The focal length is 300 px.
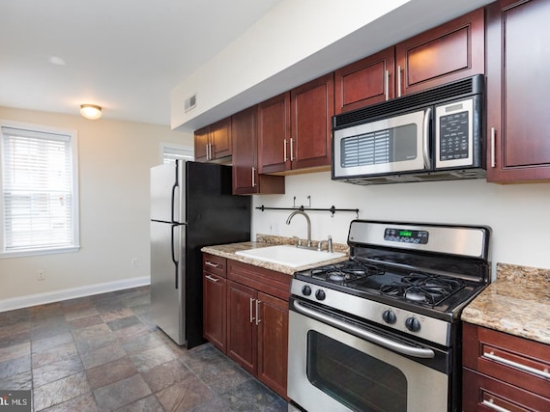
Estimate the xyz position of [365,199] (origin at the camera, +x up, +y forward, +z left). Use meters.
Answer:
(0.05, 2.18, -0.65)

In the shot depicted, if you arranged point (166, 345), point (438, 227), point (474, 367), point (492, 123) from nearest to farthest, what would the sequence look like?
point (474, 367) → point (492, 123) → point (438, 227) → point (166, 345)

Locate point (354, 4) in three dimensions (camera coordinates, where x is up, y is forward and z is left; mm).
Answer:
(1026, 1539, -402)

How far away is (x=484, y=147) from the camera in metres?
1.35

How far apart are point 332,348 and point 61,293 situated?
13.3 feet

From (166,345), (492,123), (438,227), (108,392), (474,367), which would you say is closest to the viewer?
(474,367)

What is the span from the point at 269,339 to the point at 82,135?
3900 mm

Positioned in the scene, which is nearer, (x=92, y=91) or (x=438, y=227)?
(x=438, y=227)

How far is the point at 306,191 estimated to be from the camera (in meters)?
2.65

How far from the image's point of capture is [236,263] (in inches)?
90.9

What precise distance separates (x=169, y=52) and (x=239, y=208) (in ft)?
4.95

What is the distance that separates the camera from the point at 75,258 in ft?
13.7

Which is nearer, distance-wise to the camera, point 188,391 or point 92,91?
point 188,391

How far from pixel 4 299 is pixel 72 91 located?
270 centimetres

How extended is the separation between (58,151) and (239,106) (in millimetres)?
2962

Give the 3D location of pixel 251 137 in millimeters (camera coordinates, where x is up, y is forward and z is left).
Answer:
(603, 2659, 205)

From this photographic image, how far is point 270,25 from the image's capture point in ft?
6.77

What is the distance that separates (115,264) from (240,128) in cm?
311

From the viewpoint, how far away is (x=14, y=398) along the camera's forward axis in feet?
6.52

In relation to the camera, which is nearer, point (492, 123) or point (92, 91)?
point (492, 123)

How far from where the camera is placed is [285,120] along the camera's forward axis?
2315mm

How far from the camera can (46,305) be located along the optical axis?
3.86 meters

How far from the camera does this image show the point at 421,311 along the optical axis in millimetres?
1206
